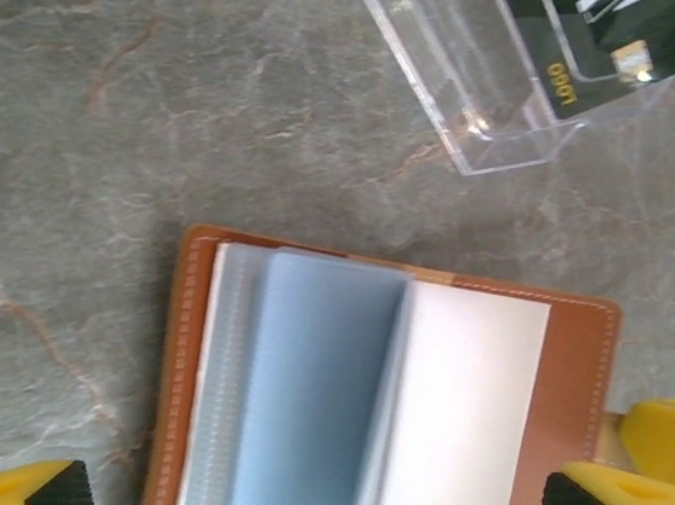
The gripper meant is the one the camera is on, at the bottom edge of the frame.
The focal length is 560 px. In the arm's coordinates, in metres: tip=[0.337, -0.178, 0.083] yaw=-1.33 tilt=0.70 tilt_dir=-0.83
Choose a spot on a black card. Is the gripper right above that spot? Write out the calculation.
Black card: pixel (630, 2)
Going straight down, the gripper lands at: (179, 394)
Error right in the image ≈ 0.129 m
Error up in the image ≈ 0.105 m
Image right, in the arm's axes = (cos(yaw), sin(yaw)) = (cos(-1.33), sin(-1.33)) = (0.238, -0.971)
Image up, in the arm's axes = (-sin(yaw), cos(yaw)) = (0.971, 0.238)
Move = error right × image right + error up × image up = 0.129 × (0.238, -0.971) + 0.105 × (0.971, 0.238) = (0.133, -0.100) m
New position = tip + move = (0.337, -0.178) + (0.133, -0.100) = (0.470, -0.278) m
Length of the move = √(0.133² + (-0.100)²) = 0.166 m
Lined up (within 0.02 m)? 0.166 ≥ 0.02, so no
